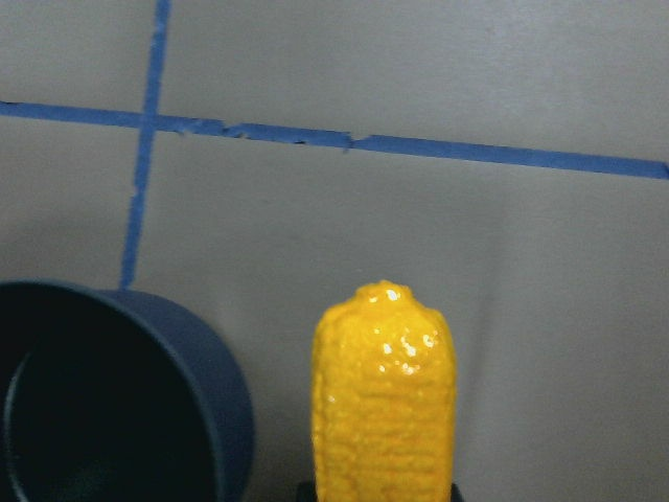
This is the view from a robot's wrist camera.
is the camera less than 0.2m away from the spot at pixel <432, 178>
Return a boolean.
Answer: False
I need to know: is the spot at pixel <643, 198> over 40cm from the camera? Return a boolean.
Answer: False
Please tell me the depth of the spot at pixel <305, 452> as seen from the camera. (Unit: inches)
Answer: Around 11.2in.
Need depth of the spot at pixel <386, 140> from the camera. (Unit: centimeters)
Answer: The camera is 29.2cm from the spot at pixel <386, 140>.
